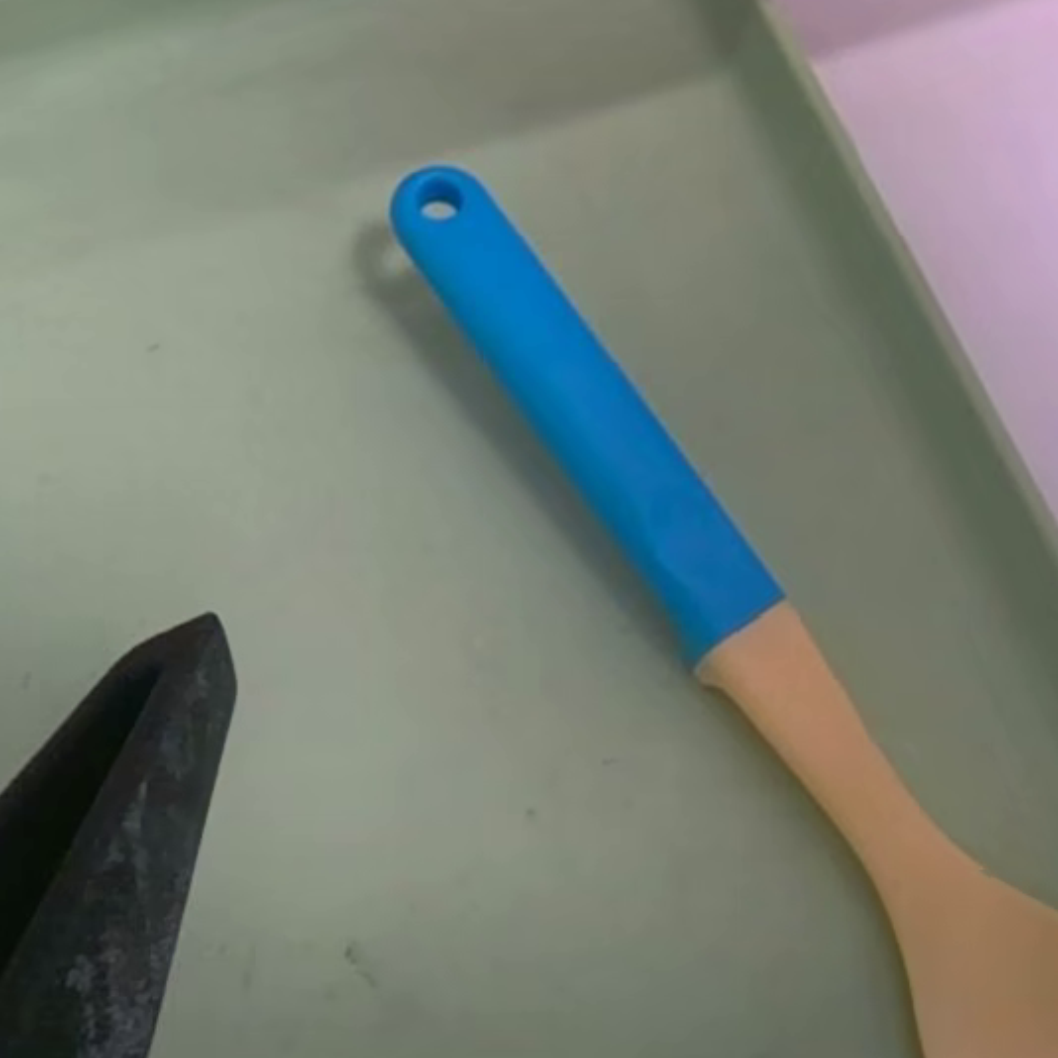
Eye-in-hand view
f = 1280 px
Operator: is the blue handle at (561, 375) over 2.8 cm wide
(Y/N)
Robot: N
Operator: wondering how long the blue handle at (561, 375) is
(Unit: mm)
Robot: 77 mm
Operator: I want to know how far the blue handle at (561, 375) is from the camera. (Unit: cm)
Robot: 17 cm
